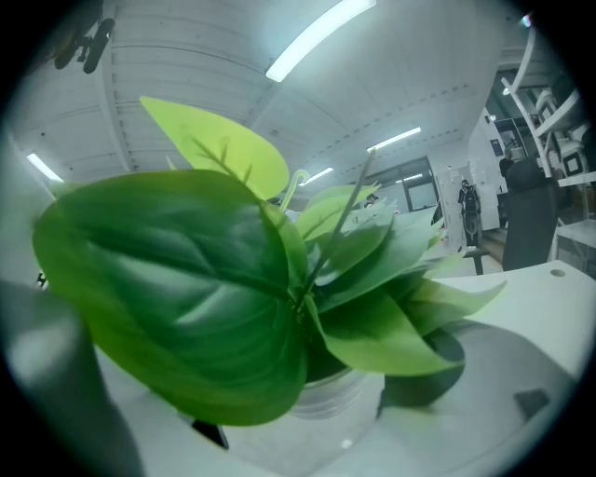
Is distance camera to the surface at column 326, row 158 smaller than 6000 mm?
Yes
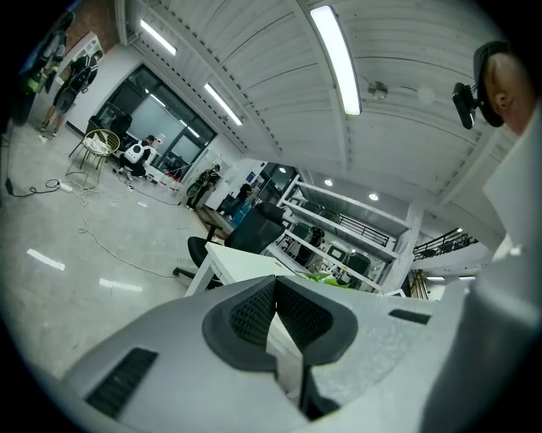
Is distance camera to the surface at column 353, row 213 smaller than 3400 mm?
Yes
